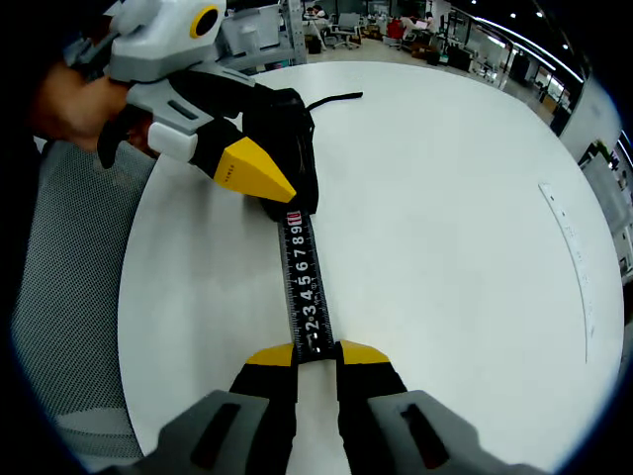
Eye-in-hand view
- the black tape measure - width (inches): 0.9
